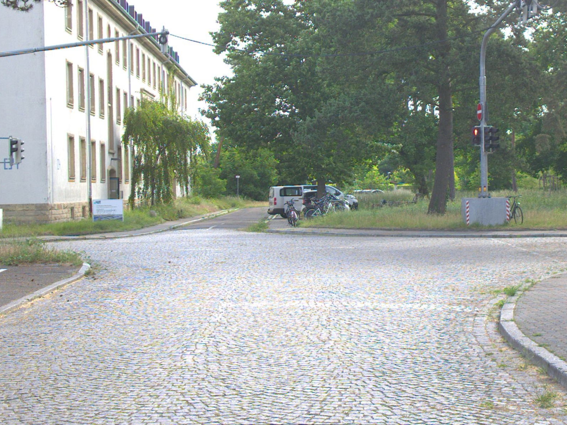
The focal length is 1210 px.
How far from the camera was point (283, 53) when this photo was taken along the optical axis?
192 feet

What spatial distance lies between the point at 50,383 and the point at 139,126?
203ft

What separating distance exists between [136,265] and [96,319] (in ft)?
34.2

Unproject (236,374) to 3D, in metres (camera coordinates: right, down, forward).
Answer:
(-0.39, 1.34, 10.08)

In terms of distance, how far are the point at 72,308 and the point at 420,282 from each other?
5894 millimetres

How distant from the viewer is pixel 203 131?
7140 cm

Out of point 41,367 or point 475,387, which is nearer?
point 475,387

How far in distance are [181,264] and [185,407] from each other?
53.6 ft

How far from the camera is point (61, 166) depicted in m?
52.8

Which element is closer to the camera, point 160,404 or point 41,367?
point 160,404

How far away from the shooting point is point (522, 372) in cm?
1039

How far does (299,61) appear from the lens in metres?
59.3

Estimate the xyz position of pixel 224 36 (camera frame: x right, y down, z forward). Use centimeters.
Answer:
(-297, -887, 6163)

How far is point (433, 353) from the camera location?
37.8 ft

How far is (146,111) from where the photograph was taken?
233ft

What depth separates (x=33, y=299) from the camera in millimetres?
18076

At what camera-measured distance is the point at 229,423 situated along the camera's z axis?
8078 mm

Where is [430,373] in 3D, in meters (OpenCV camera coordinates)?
(1.24, 1.35, 10.26)

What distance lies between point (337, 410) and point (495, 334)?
5.01 m

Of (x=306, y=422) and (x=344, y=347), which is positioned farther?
(x=344, y=347)

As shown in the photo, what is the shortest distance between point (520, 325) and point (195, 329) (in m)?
3.54

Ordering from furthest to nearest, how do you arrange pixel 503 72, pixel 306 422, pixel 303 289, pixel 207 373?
pixel 503 72 > pixel 303 289 > pixel 207 373 > pixel 306 422

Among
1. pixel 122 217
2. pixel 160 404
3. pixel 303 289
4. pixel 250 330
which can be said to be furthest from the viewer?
pixel 122 217
